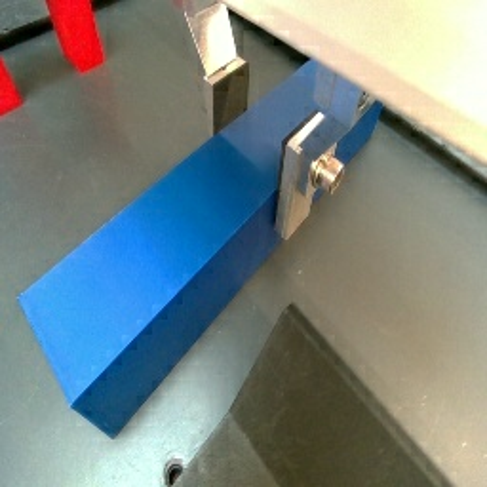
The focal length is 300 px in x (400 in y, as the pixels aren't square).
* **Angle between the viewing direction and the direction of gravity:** 36 deg
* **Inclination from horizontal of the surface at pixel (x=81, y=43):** 89 deg
